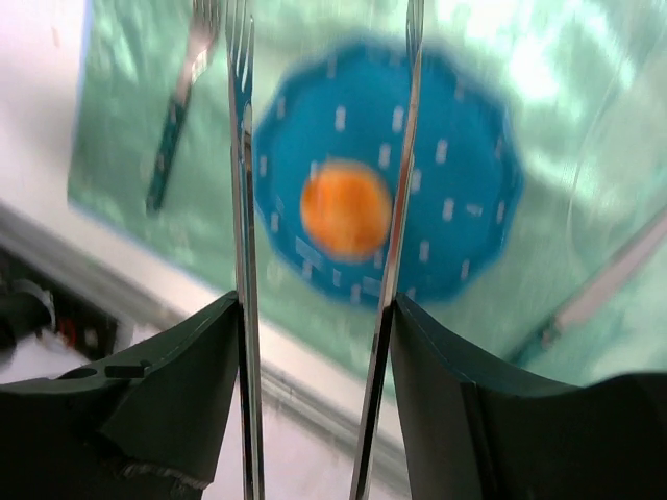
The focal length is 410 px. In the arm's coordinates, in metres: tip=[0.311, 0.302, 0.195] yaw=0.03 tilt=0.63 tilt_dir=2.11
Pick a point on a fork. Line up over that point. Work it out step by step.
Fork: at (204, 23)
Spot straight below the gripper: (403, 207)
Gap right in the picture ≈ -0.159 m
Gap up in the picture ≈ 0.128 m
Picture right, in the arm's axes = (cos(yaw), sin(yaw)) = (cos(0.03), sin(0.03)) = (1.000, 0.030)
Picture up, in the arm's axes = (-sin(yaw), cos(yaw)) = (-0.030, 1.000)
Move = gap right × picture right + gap up × picture up = -0.159 × (1.000, 0.030) + 0.128 × (-0.030, 1.000) = (-0.163, 0.123) m
Goal = tip + move = (0.311, 0.302) + (-0.163, 0.123) = (0.148, 0.425) m
Length of the move = √((-0.163)² + 0.123²) = 0.204 m
Lined up before moving (within 0.02 m)? 0.204 ≥ 0.02, so no
